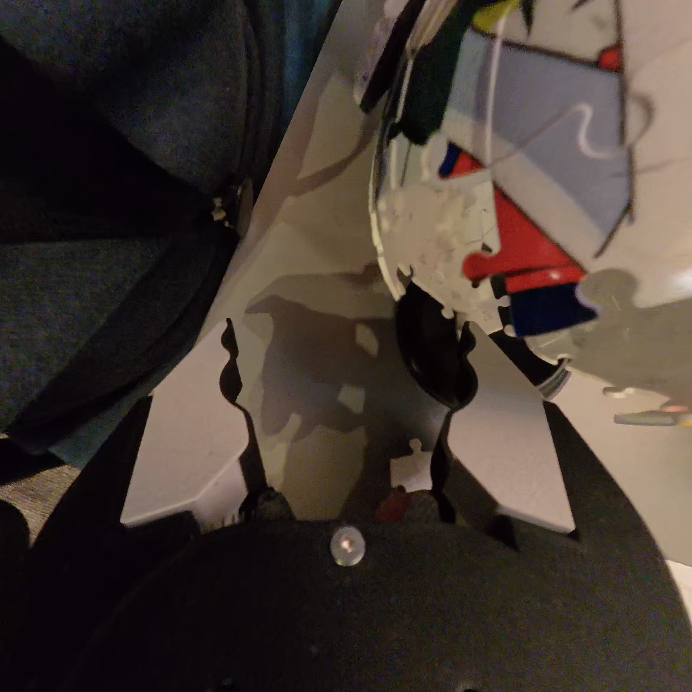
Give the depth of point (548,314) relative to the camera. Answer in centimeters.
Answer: 4.8
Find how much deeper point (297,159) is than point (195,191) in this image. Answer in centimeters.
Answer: 6.1
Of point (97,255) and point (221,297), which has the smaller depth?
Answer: point (97,255)
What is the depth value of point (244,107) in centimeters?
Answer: 14.0
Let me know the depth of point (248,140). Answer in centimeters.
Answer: 16.0
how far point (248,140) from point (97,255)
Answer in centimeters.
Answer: 10.7
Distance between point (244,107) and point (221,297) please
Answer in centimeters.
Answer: 9.3
